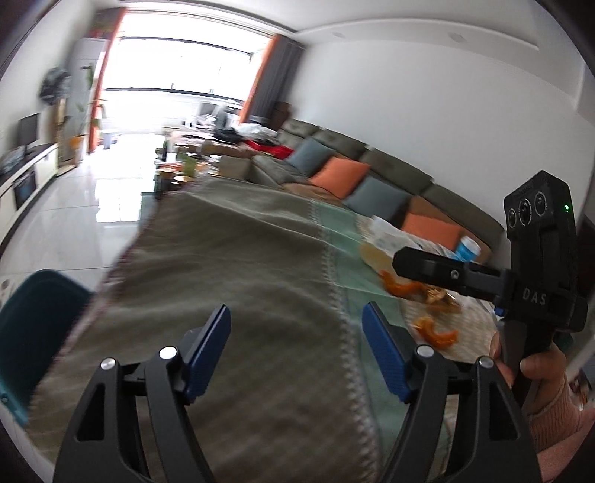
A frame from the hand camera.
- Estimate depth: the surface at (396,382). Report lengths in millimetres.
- 67 mm.
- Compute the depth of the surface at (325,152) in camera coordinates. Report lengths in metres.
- 2.146 m.
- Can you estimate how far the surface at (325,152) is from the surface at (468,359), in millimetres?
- 2222 mm.
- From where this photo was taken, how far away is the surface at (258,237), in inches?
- 10.8 in.
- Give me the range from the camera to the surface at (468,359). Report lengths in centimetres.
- 21.7 cm.
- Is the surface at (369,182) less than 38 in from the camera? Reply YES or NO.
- NO.
